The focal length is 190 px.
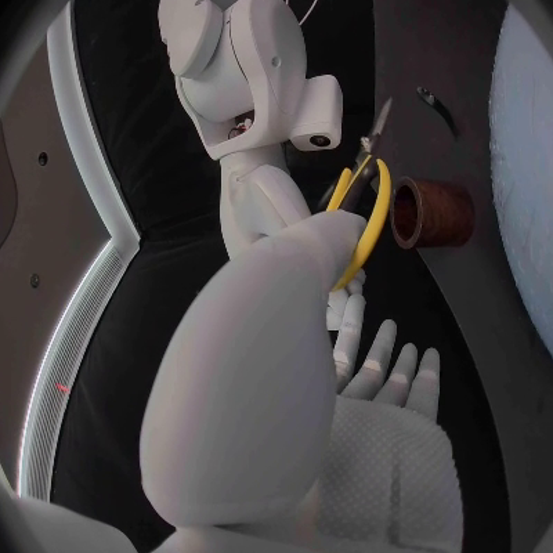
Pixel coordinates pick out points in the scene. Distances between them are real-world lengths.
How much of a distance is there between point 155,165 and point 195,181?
1.019ft

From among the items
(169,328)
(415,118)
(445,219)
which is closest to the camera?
(445,219)

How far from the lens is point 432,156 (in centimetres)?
24.6

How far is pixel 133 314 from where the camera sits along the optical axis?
0.886 m

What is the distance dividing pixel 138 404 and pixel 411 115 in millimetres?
1114

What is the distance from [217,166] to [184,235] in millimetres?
451

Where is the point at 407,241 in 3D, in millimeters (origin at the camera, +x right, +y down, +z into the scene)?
(179, -42, 219)

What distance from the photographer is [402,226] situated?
245 millimetres

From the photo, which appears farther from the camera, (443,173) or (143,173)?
(143,173)

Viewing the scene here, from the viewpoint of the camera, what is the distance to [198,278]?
930 mm

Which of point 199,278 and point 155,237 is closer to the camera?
point 199,278

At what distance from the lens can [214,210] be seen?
1.187 metres

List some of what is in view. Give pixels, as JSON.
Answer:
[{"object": "scissors", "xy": [380, 209]}]

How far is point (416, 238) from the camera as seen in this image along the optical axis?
197 mm

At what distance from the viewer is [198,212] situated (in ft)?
3.986

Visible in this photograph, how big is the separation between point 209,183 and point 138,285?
685 mm

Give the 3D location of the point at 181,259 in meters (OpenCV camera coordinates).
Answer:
(-0.577, -0.091, 1.070)

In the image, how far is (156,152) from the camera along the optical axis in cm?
98.7
